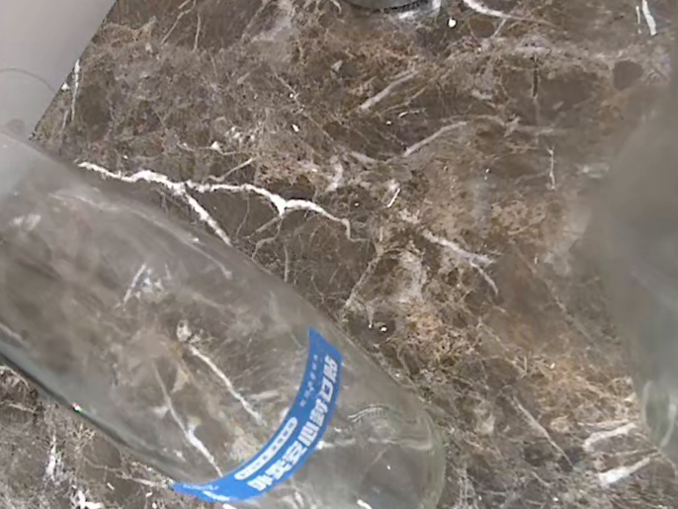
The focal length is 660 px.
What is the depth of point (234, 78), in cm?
50.6
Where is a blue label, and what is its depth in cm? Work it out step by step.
Location: (280, 441)
Edges: (215, 501), (341, 356)
Size in the image = √((341 − 215)² + (501 − 356)²) = 192 px
Actual size ≈ 5.6 cm
Distance = focal length × actual size / size in the image = 660 × 5.6 / 192 = 19.2 cm
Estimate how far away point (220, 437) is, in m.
0.182
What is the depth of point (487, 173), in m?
0.378
